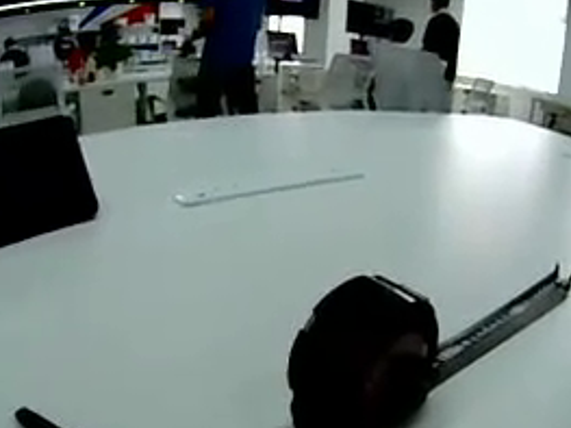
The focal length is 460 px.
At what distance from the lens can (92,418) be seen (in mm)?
242

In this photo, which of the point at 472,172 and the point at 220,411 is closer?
the point at 220,411

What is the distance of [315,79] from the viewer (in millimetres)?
3897

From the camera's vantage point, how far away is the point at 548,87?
5.216m

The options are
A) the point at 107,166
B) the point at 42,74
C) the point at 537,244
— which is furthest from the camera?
the point at 42,74

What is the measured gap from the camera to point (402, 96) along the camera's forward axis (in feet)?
5.896

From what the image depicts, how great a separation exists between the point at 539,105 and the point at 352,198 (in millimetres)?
5198

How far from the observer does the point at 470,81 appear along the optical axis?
5.821m

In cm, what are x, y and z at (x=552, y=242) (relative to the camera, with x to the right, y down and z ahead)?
(35.5, 2.5, 54.4)

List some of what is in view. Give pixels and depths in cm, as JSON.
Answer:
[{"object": "blade", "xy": [504, 320], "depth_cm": 34.2}, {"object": "case", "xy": [363, 361], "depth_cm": 20.5}]

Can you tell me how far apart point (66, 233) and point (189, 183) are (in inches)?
8.63

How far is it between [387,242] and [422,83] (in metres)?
1.573

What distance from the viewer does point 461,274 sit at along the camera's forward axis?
434mm

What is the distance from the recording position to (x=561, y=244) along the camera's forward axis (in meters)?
0.540

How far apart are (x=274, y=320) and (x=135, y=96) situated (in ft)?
10.879

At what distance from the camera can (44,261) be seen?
430 millimetres

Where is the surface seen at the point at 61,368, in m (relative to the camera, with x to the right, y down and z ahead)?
(-0.158, 0.100, 0.282)

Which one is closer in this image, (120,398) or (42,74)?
(120,398)
